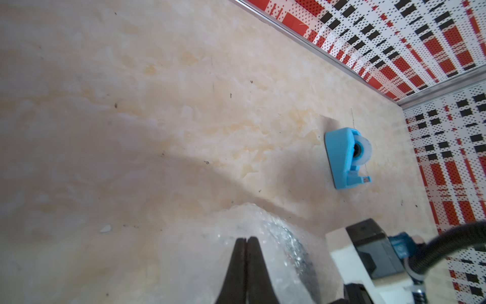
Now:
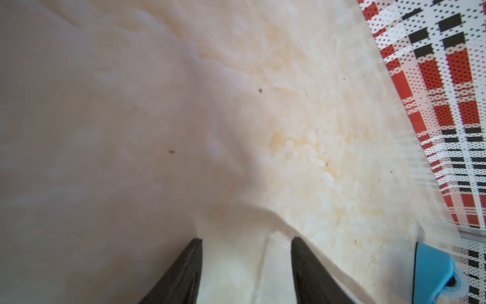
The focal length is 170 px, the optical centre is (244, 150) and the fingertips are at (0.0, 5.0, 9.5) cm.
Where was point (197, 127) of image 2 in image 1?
out of view
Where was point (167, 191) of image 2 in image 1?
out of view
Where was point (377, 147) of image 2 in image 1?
[214, 65]
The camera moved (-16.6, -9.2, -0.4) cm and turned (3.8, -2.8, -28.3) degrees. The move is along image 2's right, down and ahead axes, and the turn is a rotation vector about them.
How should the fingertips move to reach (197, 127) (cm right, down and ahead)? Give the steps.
In image 1: out of view, so can't triangulate
Estimated depth ~ 10.1 cm
Right of the camera = (x - centre x) * depth / focal length = (197 - 244) * 10.1 / 170 = -2.8 cm
Down from the camera = (y - centre y) * depth / focal length = (127 - 150) * 10.1 / 170 = -1.4 cm
From the fingertips = (right, down, depth) - fingertips = (-2.8, -1.4, 10.1) - (0.0, 5.0, 9.5) = (-2.8, -6.4, 0.6) cm
Between the fingers? no
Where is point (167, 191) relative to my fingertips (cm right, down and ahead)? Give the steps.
In image 1: out of view, so can't triangulate
Estimated depth ~ 9.0 cm
Right of the camera ~ -4.0 cm
Down from the camera ~ 2.0 cm
From the fingertips = (right, down, depth) - fingertips = (-4.0, 2.0, 9.0) - (0.0, 5.0, 9.5) = (-4.0, -3.0, -0.5) cm
Between the fingers? no
